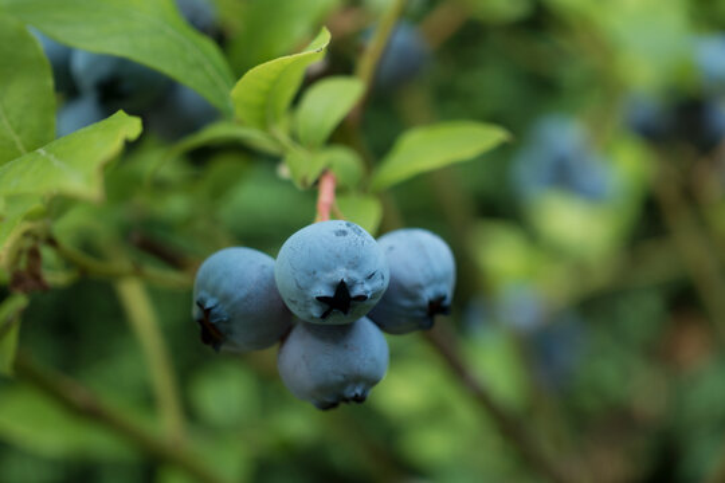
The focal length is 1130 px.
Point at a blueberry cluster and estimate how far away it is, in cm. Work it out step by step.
Pixel: (326, 303)
Opposite edges: (195, 319), (453, 285)
Apparent span = √((453 - 195)² + (319 - 285)²) = 260 px
Physical span ≈ 3.3 cm
Distance from the camera = focal length × physical span / apparent span = 1130 × 3.3 / 260 = 14.3 cm
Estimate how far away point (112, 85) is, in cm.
17.0
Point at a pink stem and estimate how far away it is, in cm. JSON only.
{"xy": [325, 196], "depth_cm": 14.9}
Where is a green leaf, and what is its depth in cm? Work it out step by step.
Pixel: (435, 149)
Opposite edges: (375, 173), (501, 128)
Apparent span = √((501 - 375)² + (173 - 128)²) = 134 px
Physical span ≈ 1.9 cm
Distance from the camera = focal length × physical span / apparent span = 1130 × 1.9 / 134 = 16.0 cm
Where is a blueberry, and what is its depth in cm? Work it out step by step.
Pixel: (333, 361)
Opposite edges: (278, 369), (388, 354)
Apparent span = √((388 - 278)² + (369 - 354)²) = 111 px
Physical span ≈ 1.4 cm
Distance from the camera = focal length × physical span / apparent span = 1130 × 1.4 / 111 = 14.3 cm
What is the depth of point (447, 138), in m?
0.165
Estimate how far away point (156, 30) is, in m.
0.151
